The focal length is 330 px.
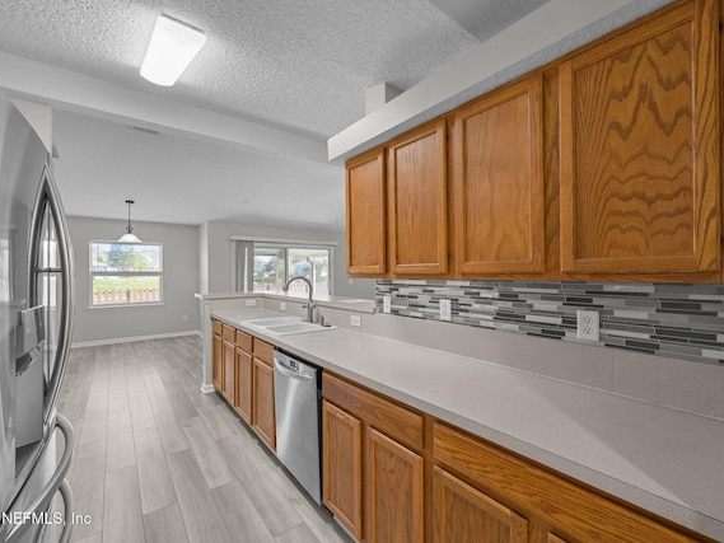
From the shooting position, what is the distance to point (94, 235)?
19.7 feet

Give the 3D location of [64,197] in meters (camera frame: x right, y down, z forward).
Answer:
(-4.17, -1.04, 4.62)

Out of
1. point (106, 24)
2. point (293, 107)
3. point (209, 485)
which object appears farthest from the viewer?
point (293, 107)

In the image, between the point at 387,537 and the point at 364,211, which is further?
the point at 364,211

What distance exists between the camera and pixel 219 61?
185 cm

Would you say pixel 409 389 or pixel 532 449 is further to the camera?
pixel 409 389

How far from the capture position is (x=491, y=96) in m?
1.38

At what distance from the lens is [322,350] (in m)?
1.90

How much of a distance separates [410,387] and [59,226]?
1.24m

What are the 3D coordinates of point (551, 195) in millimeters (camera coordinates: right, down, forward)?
(680, -275, 1208)

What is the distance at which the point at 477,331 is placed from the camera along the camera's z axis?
1679mm

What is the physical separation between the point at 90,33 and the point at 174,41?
0.43m

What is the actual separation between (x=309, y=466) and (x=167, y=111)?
248cm

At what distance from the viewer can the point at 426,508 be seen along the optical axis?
1.21 meters

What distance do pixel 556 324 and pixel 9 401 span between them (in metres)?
1.70

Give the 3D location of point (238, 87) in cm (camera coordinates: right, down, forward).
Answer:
(-80, -119, 215)

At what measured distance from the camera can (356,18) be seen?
59.8 inches

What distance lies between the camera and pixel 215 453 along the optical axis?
2.45 metres

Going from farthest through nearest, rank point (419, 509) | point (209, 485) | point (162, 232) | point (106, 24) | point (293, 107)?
point (162, 232)
point (293, 107)
point (209, 485)
point (106, 24)
point (419, 509)

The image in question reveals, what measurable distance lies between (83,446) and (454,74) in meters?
3.53

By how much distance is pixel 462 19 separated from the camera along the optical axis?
1.52 metres

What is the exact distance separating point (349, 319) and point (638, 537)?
1.95m

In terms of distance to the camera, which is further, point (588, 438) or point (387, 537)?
point (387, 537)
